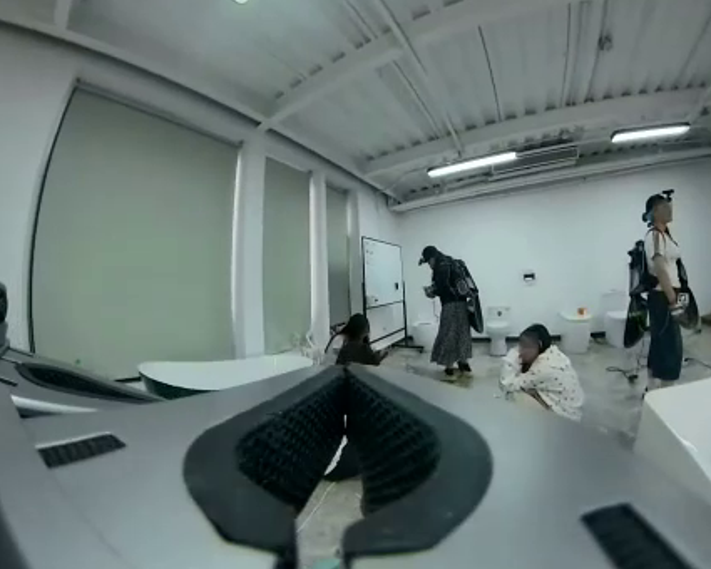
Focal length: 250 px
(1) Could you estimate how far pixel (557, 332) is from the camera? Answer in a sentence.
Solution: I'd say 11.1 feet.
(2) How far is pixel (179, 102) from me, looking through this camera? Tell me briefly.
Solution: 4.9 feet from the camera.
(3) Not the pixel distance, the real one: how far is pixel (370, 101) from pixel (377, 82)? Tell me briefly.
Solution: Estimated: 0.9 feet.
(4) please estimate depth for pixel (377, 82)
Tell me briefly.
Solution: 6.1 feet.
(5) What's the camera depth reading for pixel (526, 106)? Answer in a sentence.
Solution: That's 6.8 feet.
